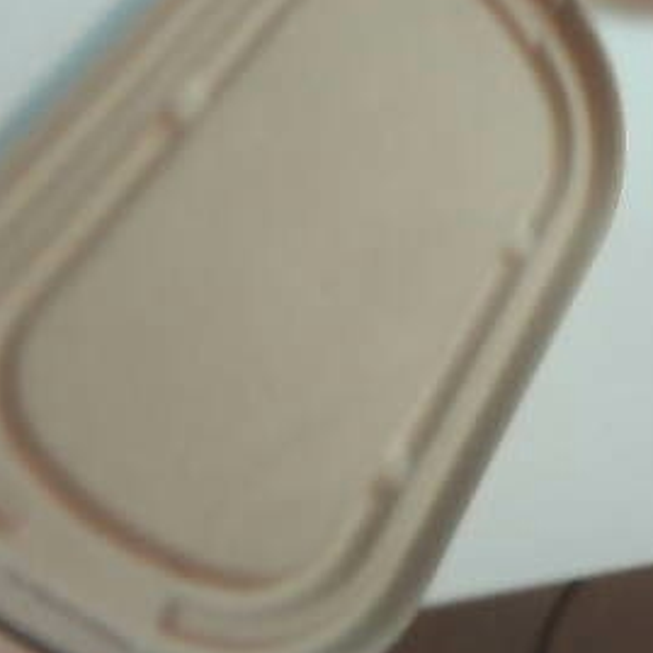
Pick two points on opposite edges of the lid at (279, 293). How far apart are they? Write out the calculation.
Real span ~ 12.2 cm
Edge pixels: (73, 91), (471, 481)
Apparent span = sqrt((471 - 73)**2 + (481 - 91)**2) = 557 px
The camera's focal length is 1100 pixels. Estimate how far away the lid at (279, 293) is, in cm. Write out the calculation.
Depth = focal length * real span / apparent span = 1100 * 12.2 / 557 = 24.1 cm
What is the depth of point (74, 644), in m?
0.203
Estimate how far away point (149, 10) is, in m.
0.229
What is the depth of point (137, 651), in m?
0.208
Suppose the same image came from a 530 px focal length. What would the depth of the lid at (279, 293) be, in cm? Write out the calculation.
Depth = focal length * real span / apparent span = 530 * 12.2 / 557 = 11.6 cm
